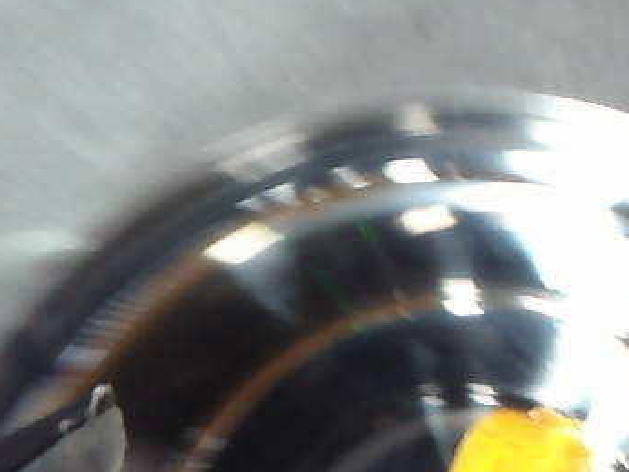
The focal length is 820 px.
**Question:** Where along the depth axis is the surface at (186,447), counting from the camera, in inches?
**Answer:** About 9.5 inches

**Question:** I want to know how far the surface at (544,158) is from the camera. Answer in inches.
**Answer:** About 7.9 inches

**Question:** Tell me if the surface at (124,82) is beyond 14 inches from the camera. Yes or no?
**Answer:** Yes

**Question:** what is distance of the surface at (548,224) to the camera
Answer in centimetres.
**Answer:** About 21.0 centimetres

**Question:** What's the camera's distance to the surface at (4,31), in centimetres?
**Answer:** About 51.6 centimetres

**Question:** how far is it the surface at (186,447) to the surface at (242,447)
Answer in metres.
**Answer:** About 0.018 metres

